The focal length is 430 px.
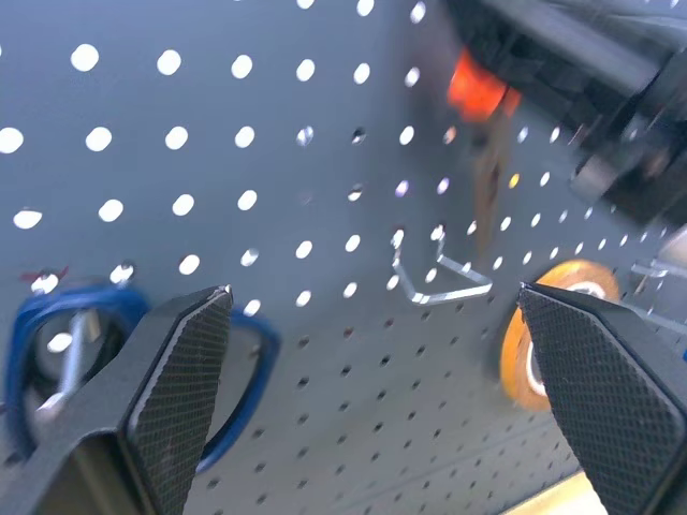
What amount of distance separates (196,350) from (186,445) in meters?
0.017

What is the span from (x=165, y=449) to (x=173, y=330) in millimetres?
20

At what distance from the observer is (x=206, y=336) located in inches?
3.35

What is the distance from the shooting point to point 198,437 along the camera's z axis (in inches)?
3.15

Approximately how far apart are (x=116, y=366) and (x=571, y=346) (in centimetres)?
8.3

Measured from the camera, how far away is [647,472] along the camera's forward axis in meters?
0.063

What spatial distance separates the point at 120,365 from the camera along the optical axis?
6.7 cm

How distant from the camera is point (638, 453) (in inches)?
2.54

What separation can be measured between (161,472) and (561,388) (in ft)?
0.252

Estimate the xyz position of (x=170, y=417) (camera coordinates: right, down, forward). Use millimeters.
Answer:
(-28, 25, 68)

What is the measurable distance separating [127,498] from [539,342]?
0.087m

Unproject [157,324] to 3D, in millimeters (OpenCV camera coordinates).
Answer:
(-34, 12, 77)

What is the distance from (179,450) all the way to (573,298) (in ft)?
0.264

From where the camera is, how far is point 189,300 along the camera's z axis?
8.9cm

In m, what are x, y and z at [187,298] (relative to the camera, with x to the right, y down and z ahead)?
(-0.033, 0.008, 0.091)

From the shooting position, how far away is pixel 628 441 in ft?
0.218

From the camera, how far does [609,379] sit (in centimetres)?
7.1

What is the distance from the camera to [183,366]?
0.073m
